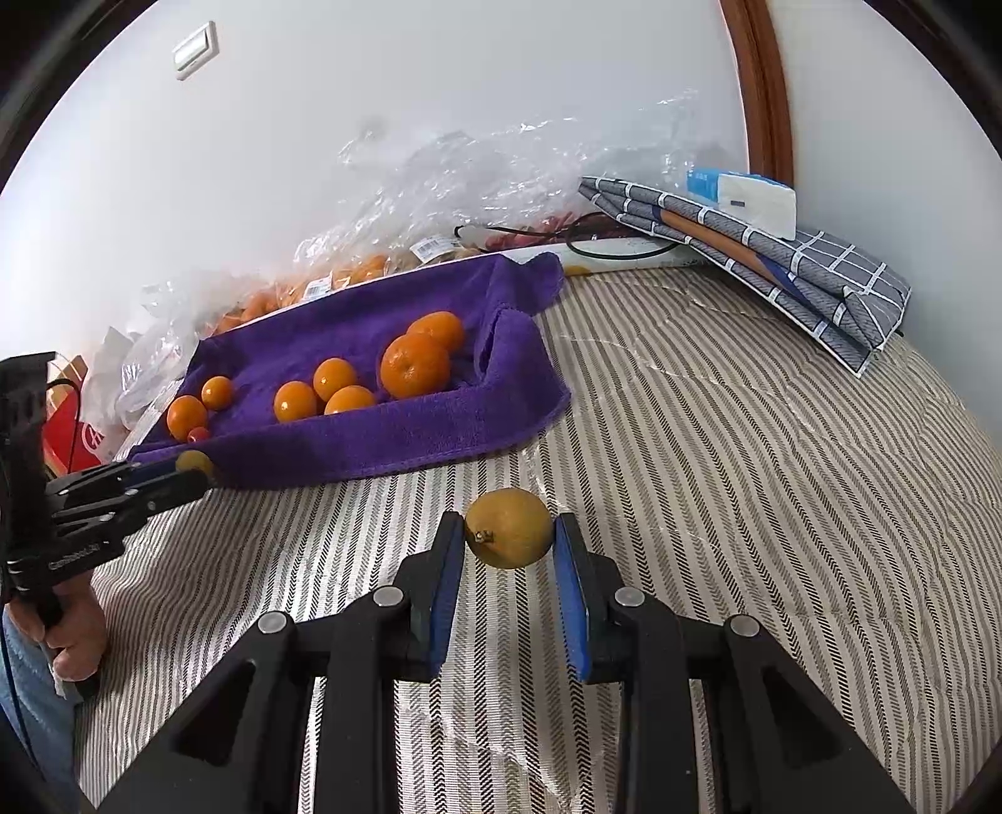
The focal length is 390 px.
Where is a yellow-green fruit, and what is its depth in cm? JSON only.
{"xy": [509, 526], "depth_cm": 10.8}
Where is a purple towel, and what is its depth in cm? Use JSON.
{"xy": [506, 391], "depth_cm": 18.0}
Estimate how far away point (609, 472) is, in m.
0.172
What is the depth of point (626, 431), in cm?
18.9
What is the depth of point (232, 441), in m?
0.191
